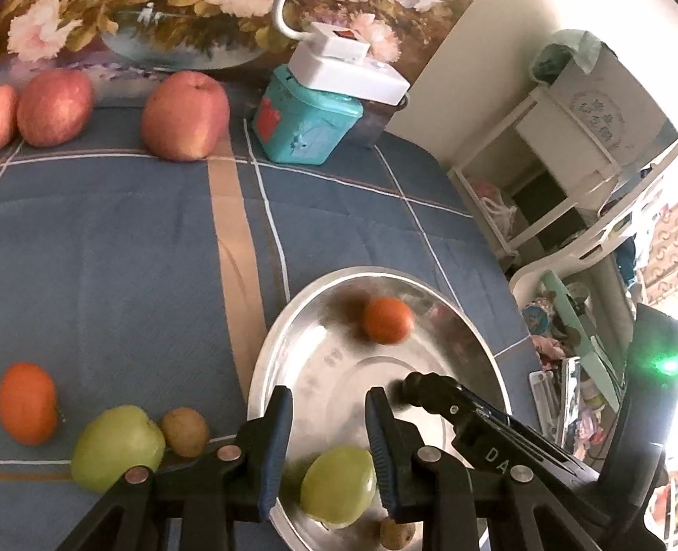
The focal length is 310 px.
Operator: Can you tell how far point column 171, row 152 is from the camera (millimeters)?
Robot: 208 millimeters.
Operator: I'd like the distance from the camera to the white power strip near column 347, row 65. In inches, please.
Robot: 8.9 inches.
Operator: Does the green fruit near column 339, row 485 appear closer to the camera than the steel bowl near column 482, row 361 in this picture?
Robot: Yes.
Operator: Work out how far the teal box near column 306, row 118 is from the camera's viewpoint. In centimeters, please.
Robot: 25.1 centimeters.
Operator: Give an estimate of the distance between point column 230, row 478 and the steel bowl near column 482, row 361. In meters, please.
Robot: 0.254 meters.
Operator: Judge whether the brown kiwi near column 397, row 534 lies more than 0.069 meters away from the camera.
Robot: Yes.
